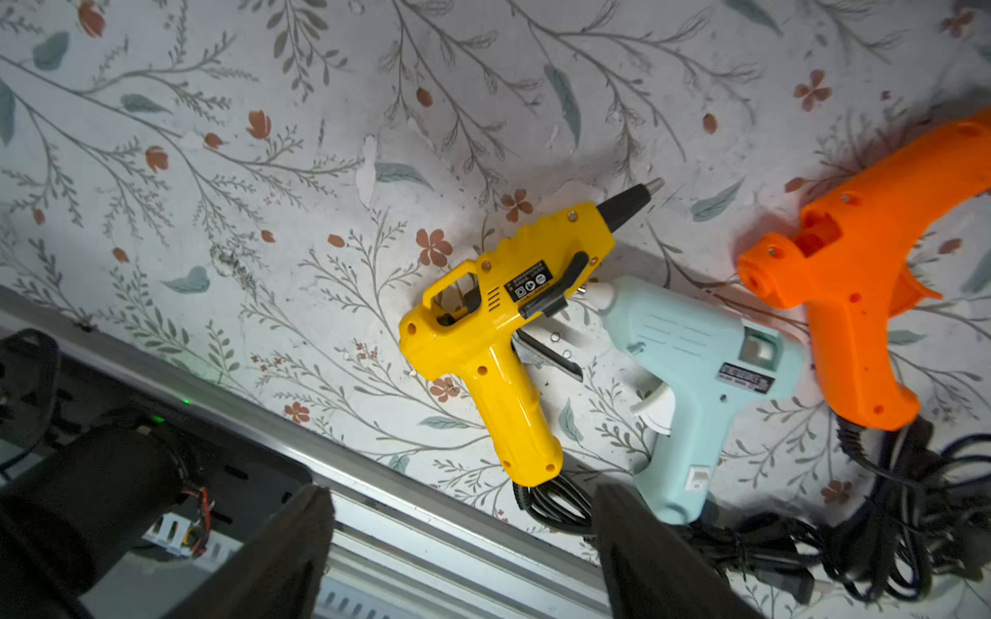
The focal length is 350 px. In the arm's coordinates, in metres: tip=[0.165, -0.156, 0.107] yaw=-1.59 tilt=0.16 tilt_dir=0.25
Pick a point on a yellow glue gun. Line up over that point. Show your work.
Yellow glue gun: pixel (473, 344)
Spot straight below the gripper: (478, 371)
Error right in the picture: about -0.002 m
Error up in the picture: about 0.014 m
Picture right, in the arm's axes = (cos(yaw), sin(yaw)) = (cos(-1.59), sin(-1.59)) = (-0.019, -1.000)
Picture up, in the arm's axes = (-sin(yaw), cos(yaw)) = (1.000, -0.019)
Move = error right * picture right + error up * picture up = -0.002 * (-0.019, -1.000) + 0.014 * (1.000, -0.019) = (0.014, 0.002) m
New position = tip + move = (0.165, -0.156) + (0.014, 0.002) = (0.179, -0.154) m
Distance to move = sqrt(0.014^2 + 0.002^2) = 0.014 m
Lined up to begin with (within 0.02 m)? 0.014 < 0.02, so yes
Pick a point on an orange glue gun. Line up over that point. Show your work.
Orange glue gun: pixel (837, 269)
Spot straight below the gripper: (478, 371)
Error right in the picture: about 0.156 m
Error up in the picture: about 0.045 m
Picture right, in the arm's axes = (cos(yaw), sin(yaw)) = (cos(-1.59), sin(-1.59)) = (-0.019, -1.000)
Picture up, in the arm's axes = (-sin(yaw), cos(yaw)) = (1.000, -0.019)
Move = error right * picture right + error up * picture up = 0.156 * (-0.019, -1.000) + 0.045 * (1.000, -0.019) = (0.042, -0.157) m
New position = tip + move = (0.165, -0.156) + (0.042, -0.157) = (0.207, -0.313) m
Distance to move = sqrt(0.042^2 + (-0.157)^2) = 0.163 m
Lined up to begin with (within 0.02 m)? 0.163 >= 0.02, so no
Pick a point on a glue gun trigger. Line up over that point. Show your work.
Glue gun trigger: pixel (534, 353)
Spot straight below the gripper: (478, 371)
Error right in the picture: about 0.029 m
Error up in the picture: about -0.001 m
Picture right, in the arm's axes = (cos(yaw), sin(yaw)) = (cos(-1.59), sin(-1.59)) = (-0.019, -1.000)
Picture up, in the arm's axes = (-sin(yaw), cos(yaw)) = (1.000, -0.019)
Move = error right * picture right + error up * picture up = 0.029 * (-0.019, -1.000) + (-0.001) * (1.000, -0.019) = (-0.002, -0.029) m
New position = tip + move = (0.165, -0.156) + (-0.002, -0.029) = (0.163, -0.185) m
Distance to move = sqrt((-0.002)^2 + (-0.029)^2) = 0.029 m
Lined up to begin with (within 0.02 m)? 0.029 >= 0.02, so no
